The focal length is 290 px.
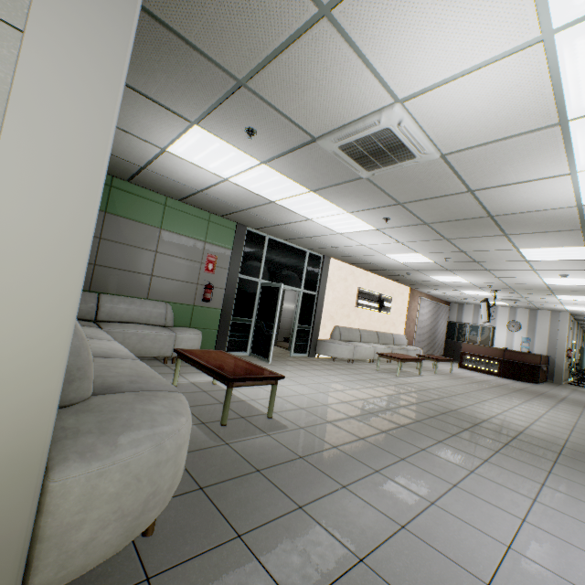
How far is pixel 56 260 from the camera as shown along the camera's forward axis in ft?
3.44

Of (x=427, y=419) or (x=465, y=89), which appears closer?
(x=465, y=89)

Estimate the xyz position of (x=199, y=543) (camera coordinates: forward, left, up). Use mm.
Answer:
(1599, 507, -1371)

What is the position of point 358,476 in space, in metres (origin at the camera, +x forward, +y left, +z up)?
(2.55, -0.58, -1.61)

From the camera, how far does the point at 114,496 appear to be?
4.08 feet

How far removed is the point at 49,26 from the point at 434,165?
356 centimetres

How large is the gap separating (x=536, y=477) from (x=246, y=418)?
3.19 meters

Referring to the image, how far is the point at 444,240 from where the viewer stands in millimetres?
6121

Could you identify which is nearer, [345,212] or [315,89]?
[315,89]

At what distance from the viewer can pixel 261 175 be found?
4418mm

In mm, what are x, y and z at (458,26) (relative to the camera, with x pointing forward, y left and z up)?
(1868, -1060, 1702)

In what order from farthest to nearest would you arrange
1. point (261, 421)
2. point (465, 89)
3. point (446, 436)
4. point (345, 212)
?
point (345, 212) → point (446, 436) → point (261, 421) → point (465, 89)

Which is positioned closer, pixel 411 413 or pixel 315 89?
pixel 315 89

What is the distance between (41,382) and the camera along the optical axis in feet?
3.42

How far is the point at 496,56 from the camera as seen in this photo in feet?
6.68

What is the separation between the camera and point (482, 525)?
2.15m

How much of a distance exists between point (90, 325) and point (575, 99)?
6.27 metres

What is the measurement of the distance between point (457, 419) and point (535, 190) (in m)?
3.60

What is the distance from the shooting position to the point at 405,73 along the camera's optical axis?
2.28 metres

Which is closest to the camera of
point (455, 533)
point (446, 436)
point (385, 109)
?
point (455, 533)

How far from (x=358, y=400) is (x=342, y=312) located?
5.41 meters

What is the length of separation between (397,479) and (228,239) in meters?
5.98

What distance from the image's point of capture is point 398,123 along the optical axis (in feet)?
9.09
